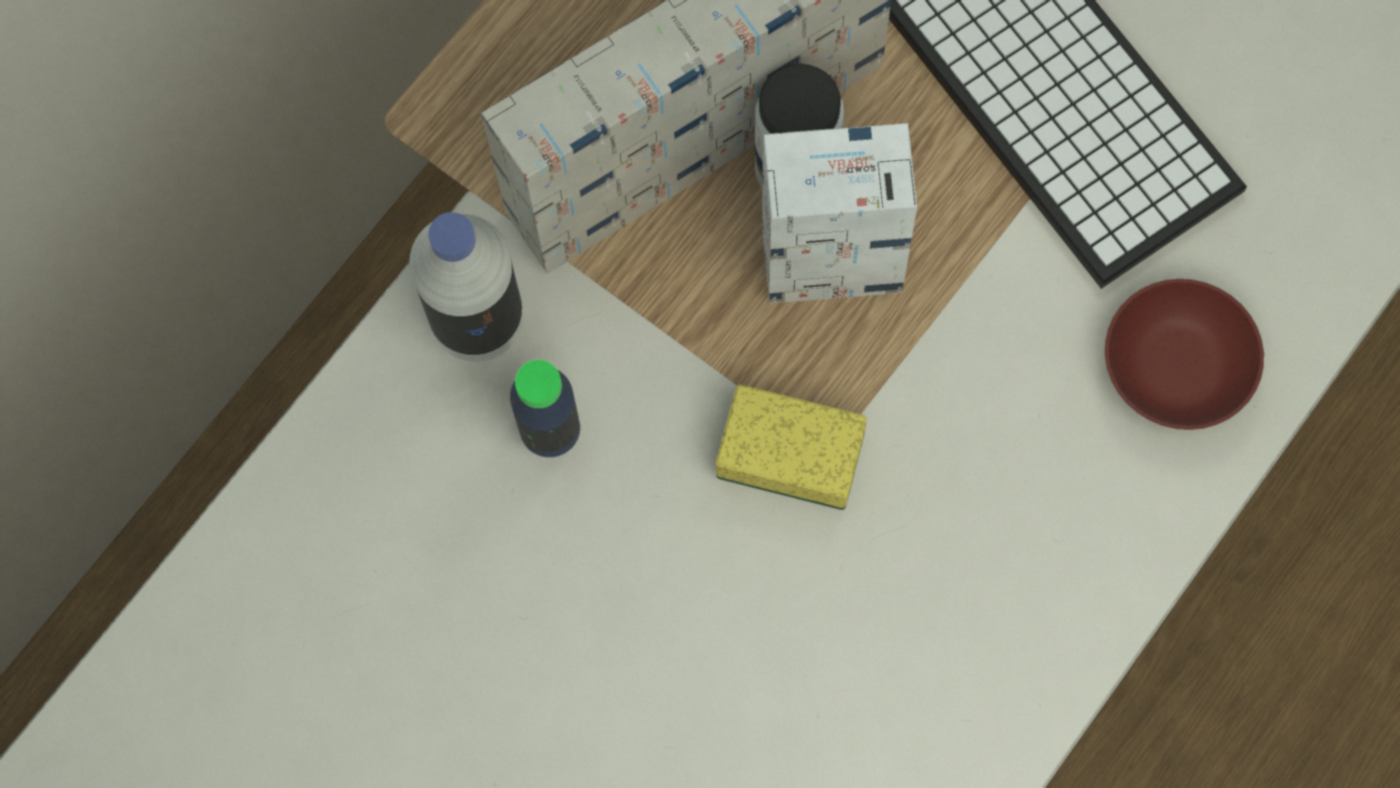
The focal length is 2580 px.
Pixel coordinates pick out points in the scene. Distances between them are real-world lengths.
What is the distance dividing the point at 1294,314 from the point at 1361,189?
11.0 centimetres

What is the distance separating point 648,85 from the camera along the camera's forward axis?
5.558 feet

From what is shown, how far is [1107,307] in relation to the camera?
183.9cm

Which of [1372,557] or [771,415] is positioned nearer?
[771,415]

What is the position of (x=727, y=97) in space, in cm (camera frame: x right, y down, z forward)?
(1.9, -20.3, 176.5)

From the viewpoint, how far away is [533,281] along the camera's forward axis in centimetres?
185.3

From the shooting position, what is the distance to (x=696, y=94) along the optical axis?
67.99 inches

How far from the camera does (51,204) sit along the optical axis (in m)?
2.13

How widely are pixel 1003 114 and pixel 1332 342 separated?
0.28 metres

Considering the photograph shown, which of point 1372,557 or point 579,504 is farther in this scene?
point 1372,557

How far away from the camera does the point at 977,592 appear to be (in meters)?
1.78

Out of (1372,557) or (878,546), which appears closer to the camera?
(878,546)

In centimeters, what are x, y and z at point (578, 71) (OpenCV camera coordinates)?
(-8.0, -21.2, 169.8)

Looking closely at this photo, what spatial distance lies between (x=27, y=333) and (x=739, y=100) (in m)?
0.78

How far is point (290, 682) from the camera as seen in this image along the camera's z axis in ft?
5.81

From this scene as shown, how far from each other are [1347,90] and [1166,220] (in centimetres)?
17.6

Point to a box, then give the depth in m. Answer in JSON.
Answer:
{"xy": [837, 212], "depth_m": 1.681}

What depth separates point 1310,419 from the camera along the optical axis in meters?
2.73
